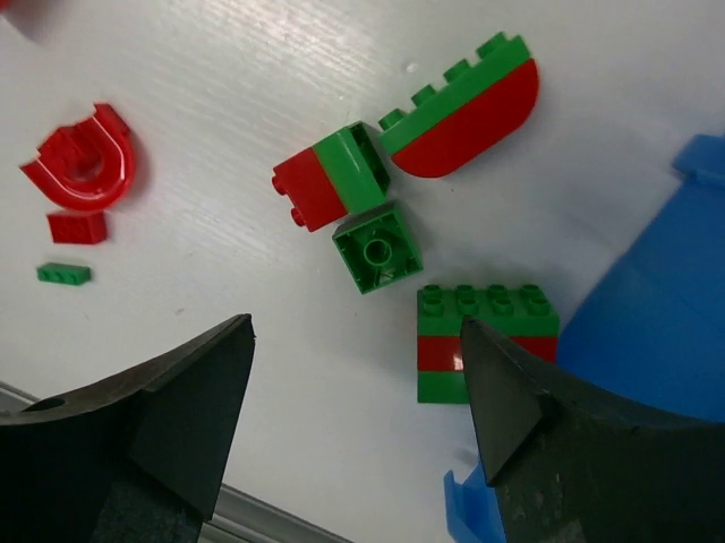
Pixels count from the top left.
Question: Suppose the picture is spun 180°: on which side of the small green lego at (64,274) does the green-red-green brick at (519,311) land, left or right?
Answer: Left

Question: In a frame centered on the small green lego at (64,274) with image x pointing right, is the x coordinate of the green-red-green brick at (519,311) positive or negative?
Answer: Positive

